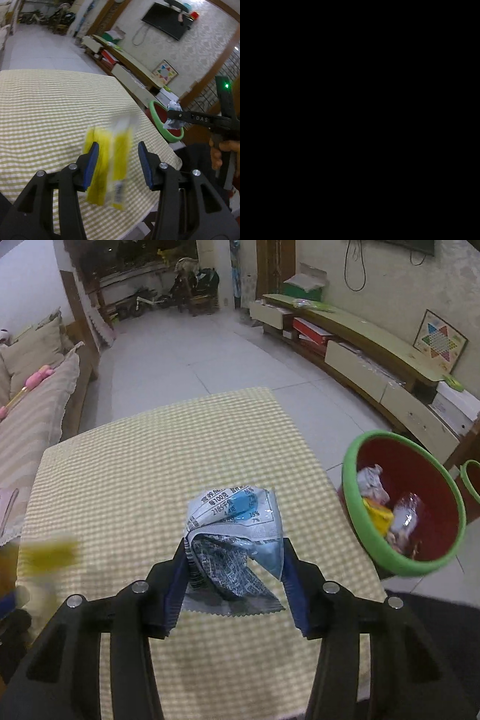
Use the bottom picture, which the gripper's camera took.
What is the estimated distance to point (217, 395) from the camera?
44.4 centimetres

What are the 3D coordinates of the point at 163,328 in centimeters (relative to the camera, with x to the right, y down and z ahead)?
(-91.7, -186.7, 221.6)

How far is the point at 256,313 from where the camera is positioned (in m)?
1.529

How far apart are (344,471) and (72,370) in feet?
4.746

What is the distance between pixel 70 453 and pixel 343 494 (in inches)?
20.11

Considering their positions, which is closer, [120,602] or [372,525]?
[120,602]

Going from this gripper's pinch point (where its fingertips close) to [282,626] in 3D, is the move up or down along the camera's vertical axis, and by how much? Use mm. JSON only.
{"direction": "down", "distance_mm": 118}

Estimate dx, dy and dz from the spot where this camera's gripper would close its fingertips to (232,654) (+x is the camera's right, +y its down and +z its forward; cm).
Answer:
(-0.4, 14.6, 6.5)

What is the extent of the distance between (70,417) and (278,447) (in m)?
0.954

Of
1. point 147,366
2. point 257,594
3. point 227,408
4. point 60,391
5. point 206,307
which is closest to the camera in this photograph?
point 257,594

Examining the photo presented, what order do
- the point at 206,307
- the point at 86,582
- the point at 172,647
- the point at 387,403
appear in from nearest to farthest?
the point at 172,647
the point at 86,582
the point at 387,403
the point at 206,307

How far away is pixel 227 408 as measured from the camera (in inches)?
16.32

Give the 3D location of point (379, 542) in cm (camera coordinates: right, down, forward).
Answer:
(16.9, 7.4, 23.0)

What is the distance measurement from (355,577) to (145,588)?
254mm

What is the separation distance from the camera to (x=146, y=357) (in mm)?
1687

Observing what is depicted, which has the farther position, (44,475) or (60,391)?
(60,391)

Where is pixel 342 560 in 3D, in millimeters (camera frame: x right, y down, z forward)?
(126, 98, 248)

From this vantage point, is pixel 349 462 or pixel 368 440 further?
pixel 368 440

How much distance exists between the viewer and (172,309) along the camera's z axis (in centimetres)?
290.6

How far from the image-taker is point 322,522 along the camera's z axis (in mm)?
279

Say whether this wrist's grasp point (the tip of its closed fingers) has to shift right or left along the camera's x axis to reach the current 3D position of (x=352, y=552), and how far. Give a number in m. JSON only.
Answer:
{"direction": "right", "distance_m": 0.144}

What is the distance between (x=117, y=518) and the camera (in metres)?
0.291

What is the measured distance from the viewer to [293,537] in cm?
26.9

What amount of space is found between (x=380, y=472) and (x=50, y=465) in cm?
68.1

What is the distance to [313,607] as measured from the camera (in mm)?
66

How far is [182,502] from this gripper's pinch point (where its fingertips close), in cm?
19.1

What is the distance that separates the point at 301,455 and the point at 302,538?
136 mm
